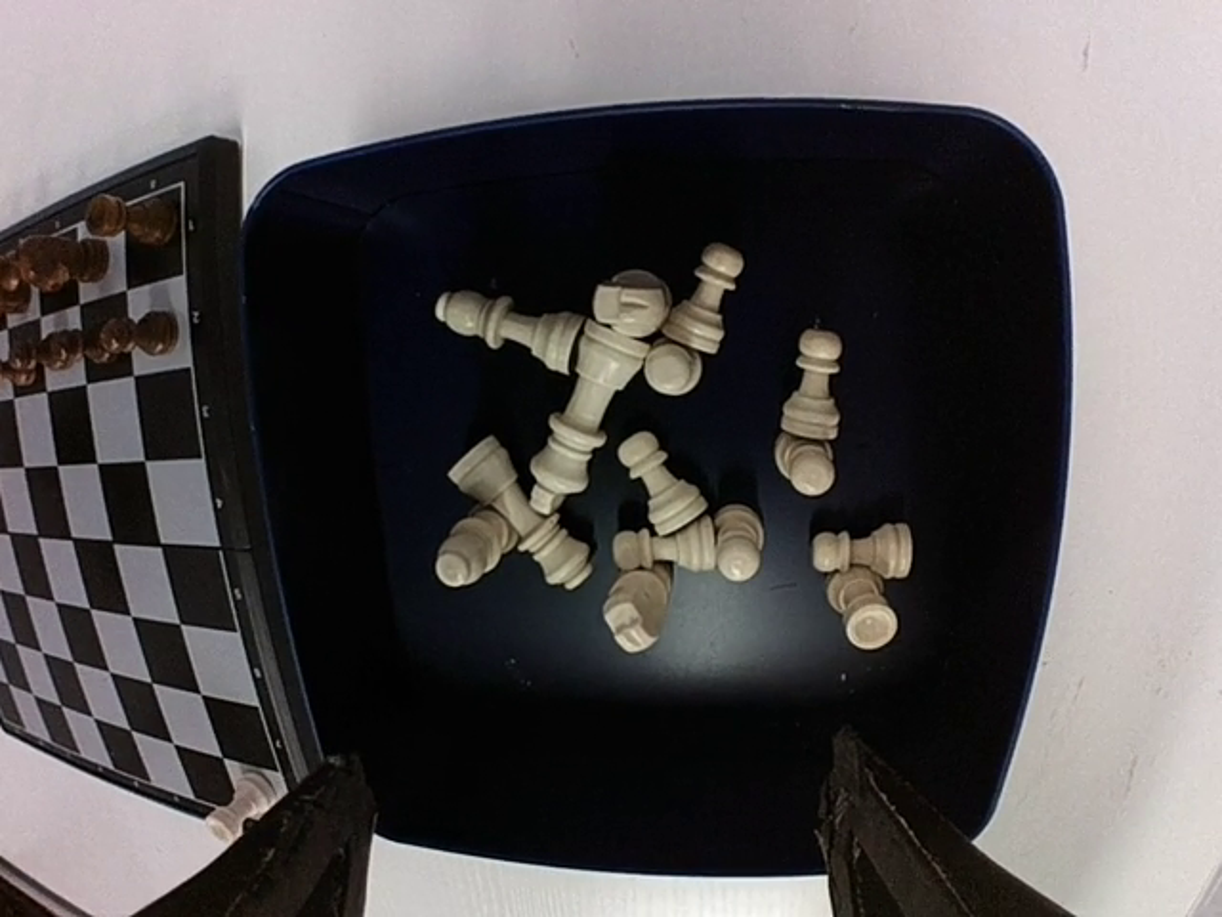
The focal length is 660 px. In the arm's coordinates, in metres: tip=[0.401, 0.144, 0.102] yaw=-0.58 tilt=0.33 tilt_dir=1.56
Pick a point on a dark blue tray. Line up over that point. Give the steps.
Dark blue tray: at (902, 228)
Going straight down, the gripper lands at: (642, 622)
Error right in the image: about 0.069 m
Error up in the image: about 0.101 m
Image right, in the arm's axes = (cos(yaw), sin(yaw)) = (cos(-0.58), sin(-0.58)) = (0.836, -0.548)
Image up, in the arm's axes = (-sin(yaw), cos(yaw)) = (0.548, 0.836)
Move = error right * image right + error up * image up = 0.069 * (0.836, -0.548) + 0.101 * (0.548, 0.836) = (0.113, 0.047) m
New position = tip + move = (0.401, 0.144) + (0.113, 0.047) = (0.514, 0.191) m
Distance to move = sqrt(0.113^2 + 0.047^2) = 0.122 m
Lined up before moving (within 0.02 m)? 0.122 >= 0.02, so no
